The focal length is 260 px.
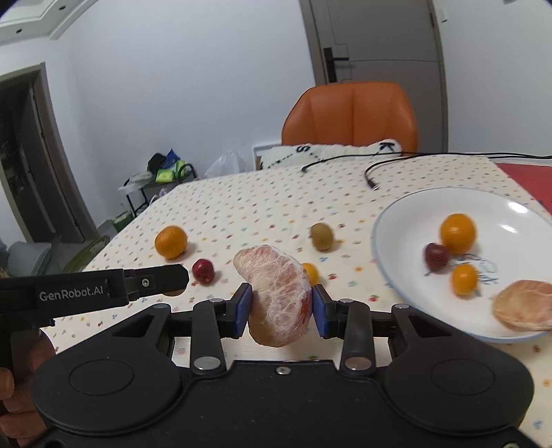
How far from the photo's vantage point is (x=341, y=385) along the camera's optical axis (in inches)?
1.95

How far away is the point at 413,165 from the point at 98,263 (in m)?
0.57

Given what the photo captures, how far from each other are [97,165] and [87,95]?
723mm

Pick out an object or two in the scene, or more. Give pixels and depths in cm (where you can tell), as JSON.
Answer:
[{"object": "tablecloth", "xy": [241, 206], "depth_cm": 40.1}, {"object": "pomelo segment", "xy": [522, 304]}, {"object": "white plate", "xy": [396, 275]}, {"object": "red fruit", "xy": [436, 257], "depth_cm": 18.9}, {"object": "kiwi", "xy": [321, 236], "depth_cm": 25.6}]

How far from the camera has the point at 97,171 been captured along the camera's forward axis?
2041 mm

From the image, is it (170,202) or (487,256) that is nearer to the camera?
(487,256)

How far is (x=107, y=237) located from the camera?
7.190ft

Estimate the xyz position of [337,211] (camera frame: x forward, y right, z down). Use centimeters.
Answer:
(33.1, 6.9, -2.2)

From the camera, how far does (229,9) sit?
4.004ft

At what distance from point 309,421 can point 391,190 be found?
0.36m

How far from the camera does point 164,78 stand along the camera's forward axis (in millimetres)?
1524

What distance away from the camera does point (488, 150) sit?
960 mm

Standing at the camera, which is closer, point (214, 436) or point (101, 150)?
point (214, 436)

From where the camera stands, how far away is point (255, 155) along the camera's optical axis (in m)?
1.75

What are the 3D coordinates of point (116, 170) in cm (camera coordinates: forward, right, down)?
(200.3, -157.0, -53.7)

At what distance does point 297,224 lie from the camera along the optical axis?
321 millimetres

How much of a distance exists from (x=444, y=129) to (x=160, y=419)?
191.2cm

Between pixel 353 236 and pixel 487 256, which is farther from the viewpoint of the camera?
pixel 353 236
